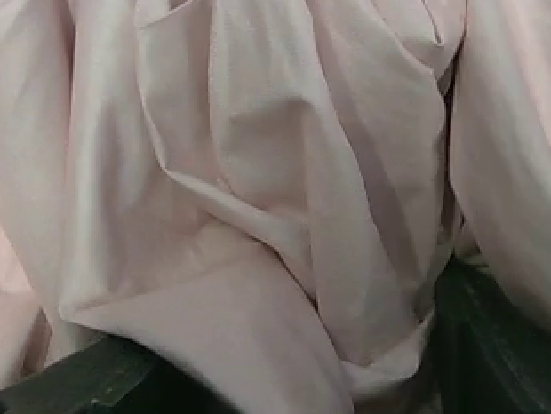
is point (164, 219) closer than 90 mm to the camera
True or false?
False
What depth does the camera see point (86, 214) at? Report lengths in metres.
0.108 m
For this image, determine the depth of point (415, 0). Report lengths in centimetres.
9.8 cm
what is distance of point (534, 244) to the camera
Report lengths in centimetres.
9.7 cm
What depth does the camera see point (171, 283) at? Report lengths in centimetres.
11.2 cm
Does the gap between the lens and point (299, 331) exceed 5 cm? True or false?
True
